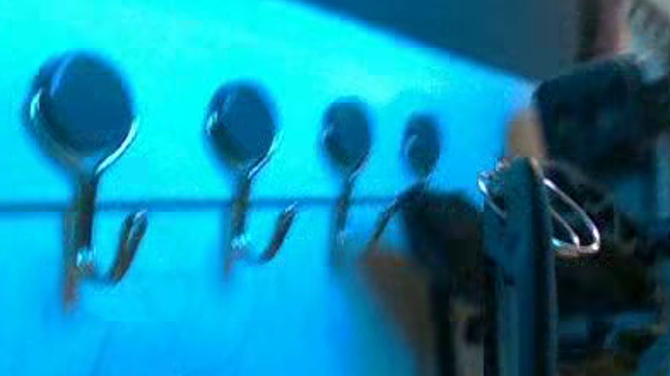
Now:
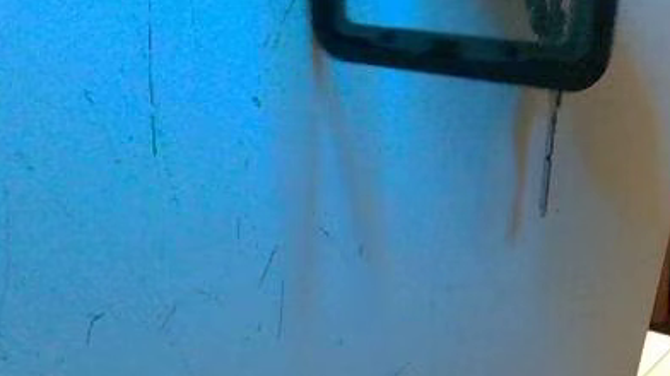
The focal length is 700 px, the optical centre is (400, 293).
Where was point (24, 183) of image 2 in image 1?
out of view
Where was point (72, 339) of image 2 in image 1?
out of view
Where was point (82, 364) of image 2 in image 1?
out of view
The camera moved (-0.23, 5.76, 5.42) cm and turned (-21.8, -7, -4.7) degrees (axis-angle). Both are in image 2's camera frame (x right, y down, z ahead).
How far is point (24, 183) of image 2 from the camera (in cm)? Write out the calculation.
Match in image 1: out of view, so can't triangulate
Depth: about 10.7 cm
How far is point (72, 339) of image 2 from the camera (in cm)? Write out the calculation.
Match in image 1: out of view, so can't triangulate
Depth: about 12.0 cm
